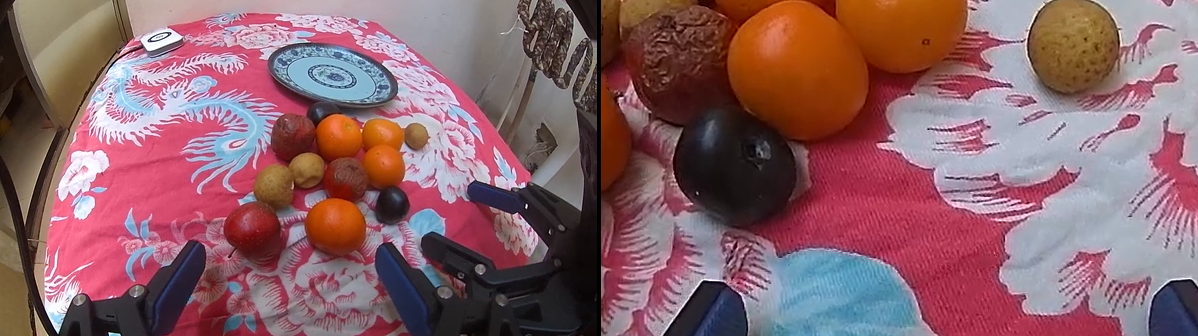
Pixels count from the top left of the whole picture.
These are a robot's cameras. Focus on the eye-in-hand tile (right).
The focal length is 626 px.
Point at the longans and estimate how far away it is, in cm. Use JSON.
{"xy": [1073, 44], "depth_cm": 14.8}
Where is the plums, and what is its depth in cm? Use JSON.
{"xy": [736, 164], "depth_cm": 12.8}
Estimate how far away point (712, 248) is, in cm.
13.3
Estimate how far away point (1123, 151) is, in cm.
14.6
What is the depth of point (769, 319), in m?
0.123
